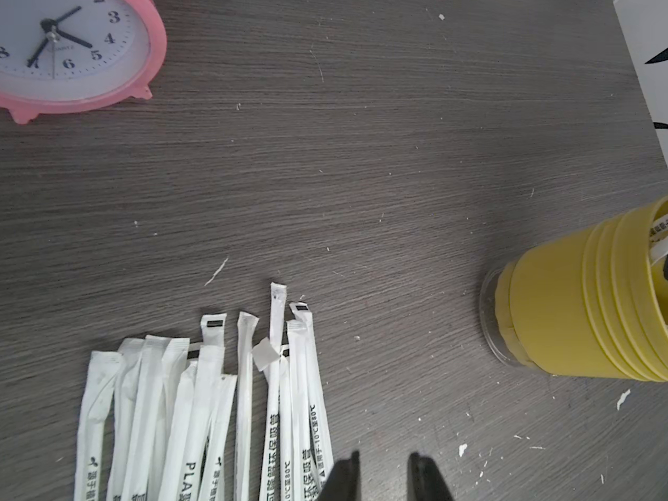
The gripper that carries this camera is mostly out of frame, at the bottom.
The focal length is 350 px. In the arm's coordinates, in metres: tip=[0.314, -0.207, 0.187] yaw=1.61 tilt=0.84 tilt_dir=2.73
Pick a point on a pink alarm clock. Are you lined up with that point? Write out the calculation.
Pink alarm clock: at (43, 44)
Going straight down, the gripper lands at: (273, 421)
Error right in the image ≈ -0.138 m
Error up in the image ≈ 0.183 m
Image right, in the arm's axes = (cos(yaw), sin(yaw)) = (cos(1.61), sin(1.61)) = (-0.039, 0.999)
Image up, in the arm's axes = (-sin(yaw), cos(yaw)) = (-0.999, -0.039)
Move = error right × image right + error up × image up = -0.138 × (-0.039, 0.999) + 0.183 × (-0.999, -0.039) = (-0.177, -0.145) m
Target = tip + move = (0.314, -0.207) + (-0.177, -0.145) = (0.137, -0.352) m
Length of the move = √((-0.177)² + (-0.145)²) = 0.229 m
Lined up (within 0.02 m)? 0.229 ≥ 0.02, so no
